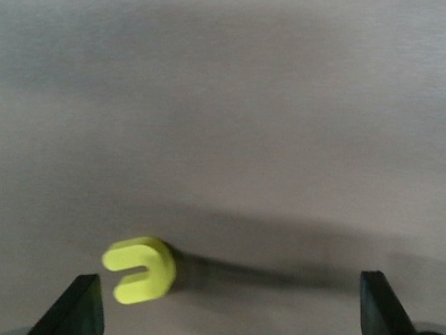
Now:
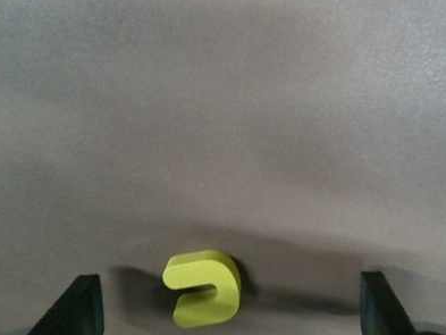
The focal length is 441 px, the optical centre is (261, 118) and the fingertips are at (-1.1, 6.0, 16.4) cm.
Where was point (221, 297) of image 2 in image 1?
[151, 277]
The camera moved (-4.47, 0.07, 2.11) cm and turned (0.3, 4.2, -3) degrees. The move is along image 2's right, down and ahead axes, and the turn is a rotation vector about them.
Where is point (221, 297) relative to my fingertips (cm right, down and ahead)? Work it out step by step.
Same point in image 1: (151, 277)
Lens distortion: small
Without the rotation = (151, 277) rotated by (-0.3, -4.2, 3) degrees = (107, 276)
Shift in x = 107 - 221 = -114 px
Pixels from centre = 107 - 261 = -154 px
Depth = (focal length · move right - pixels from centre · move ahead) / shift = (441 · (-4.47) - (-154) · 2.11) / (-114) = (-1971.27 - (-324.94)) / (-114) = -1646.33 / (-114) = 14.4 cm
Right of the camera = (x - centre x) · depth / focal length = (221 - 261) · 14.4 / 441 = -1.3 cm
Down from the camera = (y - centre y) · depth / focal length = (297 - 118) · 14.4 / 441 = 5.8 cm
From the fingertips = (right, down, depth) - fingertips = (-1.3, 5.8, 14.4) - (-1.1, 6.0, 16.4) = (-0.2, -0.2, -2.0) cm
Between the fingers? yes
